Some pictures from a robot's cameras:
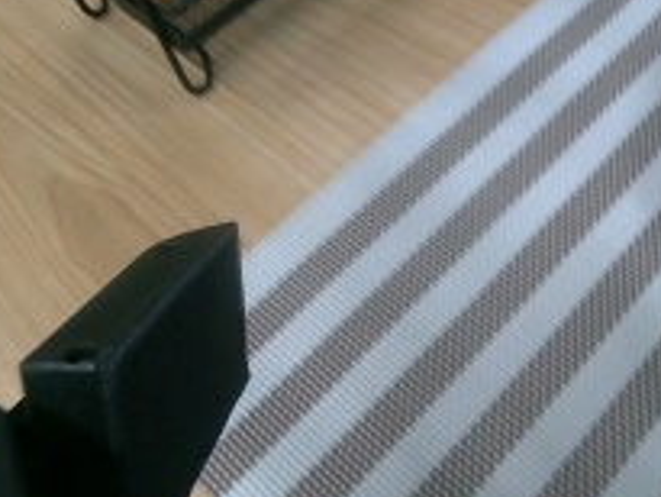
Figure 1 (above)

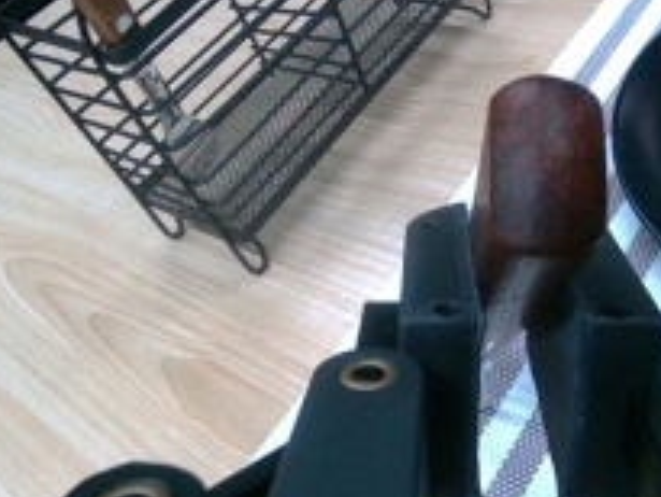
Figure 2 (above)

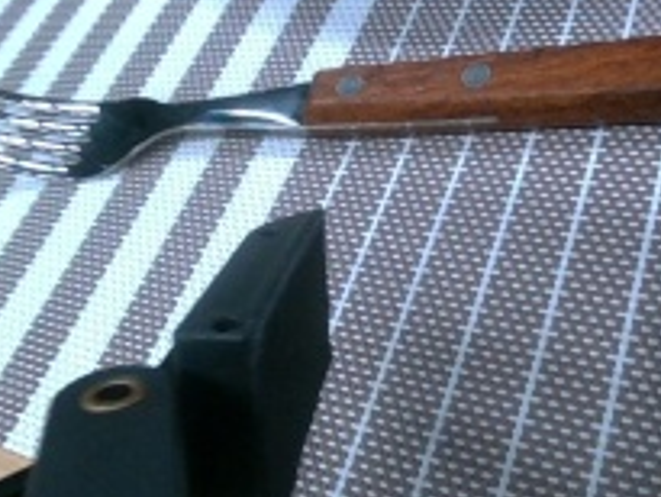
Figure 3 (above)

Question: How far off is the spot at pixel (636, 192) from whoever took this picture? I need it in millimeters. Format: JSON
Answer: {"estimate_mm": 118}

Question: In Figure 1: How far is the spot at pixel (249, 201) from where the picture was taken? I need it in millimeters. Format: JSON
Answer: {"estimate_mm": 221}

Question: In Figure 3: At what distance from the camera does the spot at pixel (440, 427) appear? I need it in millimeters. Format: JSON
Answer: {"estimate_mm": 112}

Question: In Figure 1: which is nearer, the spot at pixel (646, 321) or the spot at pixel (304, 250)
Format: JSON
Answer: {"estimate": "spot at pixel (646, 321)"}

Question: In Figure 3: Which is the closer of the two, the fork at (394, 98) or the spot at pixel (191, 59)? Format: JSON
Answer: {"estimate": "fork at (394, 98)"}

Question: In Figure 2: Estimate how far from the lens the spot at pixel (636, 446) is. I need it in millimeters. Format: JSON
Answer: {"estimate_mm": 75}

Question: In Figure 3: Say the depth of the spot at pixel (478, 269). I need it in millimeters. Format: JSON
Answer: {"estimate_mm": 123}

